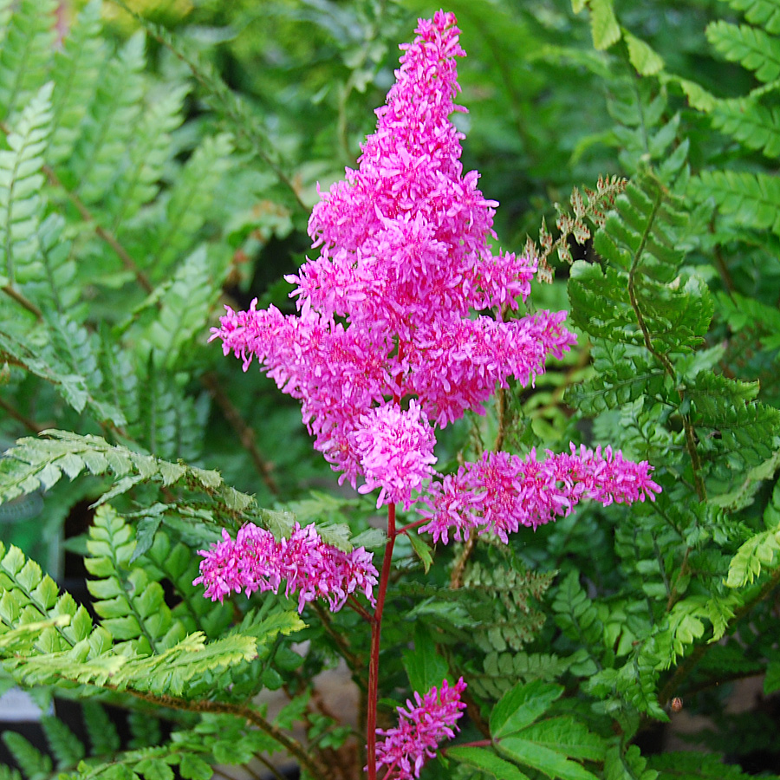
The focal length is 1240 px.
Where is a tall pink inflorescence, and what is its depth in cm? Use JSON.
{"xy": [399, 292], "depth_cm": 32.3}
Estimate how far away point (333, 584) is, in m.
0.324
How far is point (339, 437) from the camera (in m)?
0.341
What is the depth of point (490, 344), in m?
0.318
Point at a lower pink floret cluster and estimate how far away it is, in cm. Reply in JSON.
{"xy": [286, 566], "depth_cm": 32.0}
